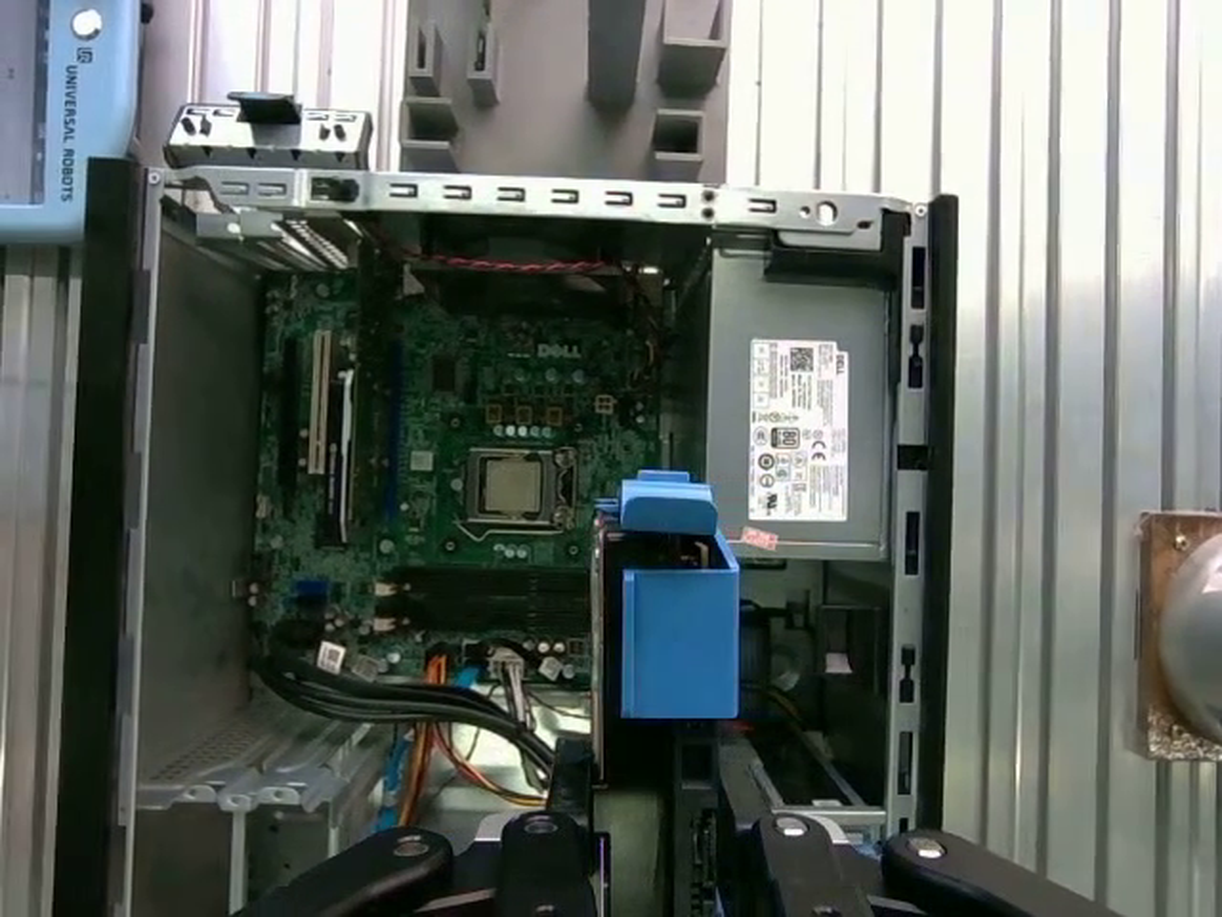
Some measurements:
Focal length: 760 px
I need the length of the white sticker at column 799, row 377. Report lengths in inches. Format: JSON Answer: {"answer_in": 3.0}
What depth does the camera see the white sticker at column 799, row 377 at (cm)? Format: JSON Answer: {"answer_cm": 32.5}
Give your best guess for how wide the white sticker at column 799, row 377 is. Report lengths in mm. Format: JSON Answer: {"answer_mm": 42}
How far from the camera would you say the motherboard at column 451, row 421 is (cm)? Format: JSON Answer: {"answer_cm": 45.9}
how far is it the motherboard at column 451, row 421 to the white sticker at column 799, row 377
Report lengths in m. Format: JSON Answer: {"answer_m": 0.223}
